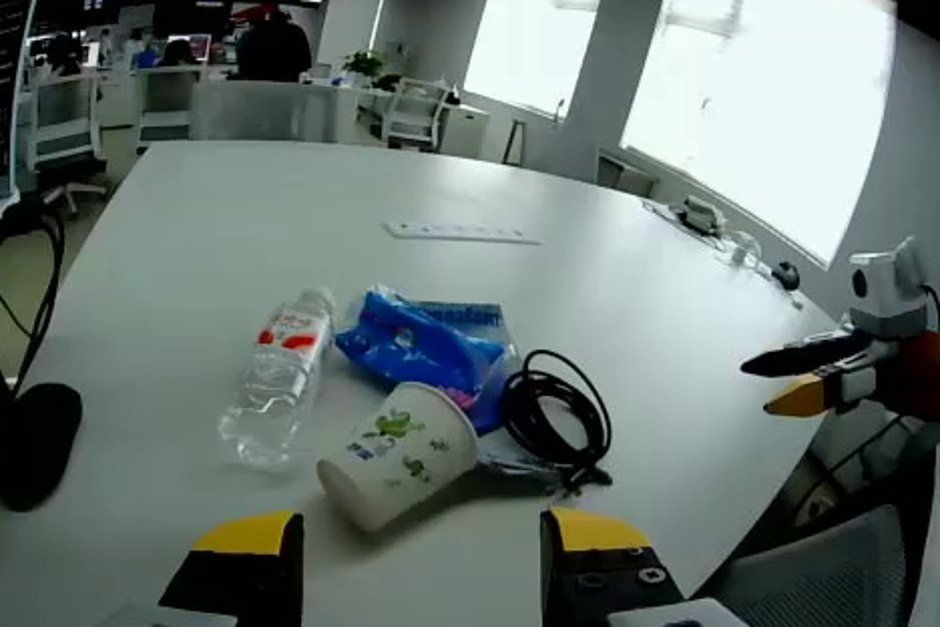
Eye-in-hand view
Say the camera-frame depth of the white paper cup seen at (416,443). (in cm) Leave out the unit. 23.4
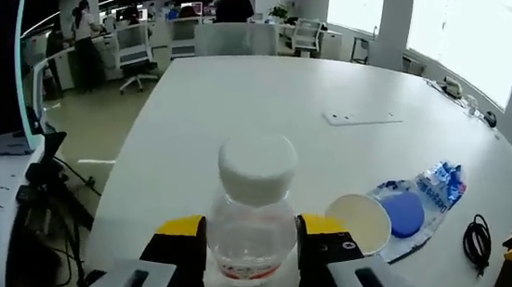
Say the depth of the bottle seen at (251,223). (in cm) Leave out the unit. 8.2
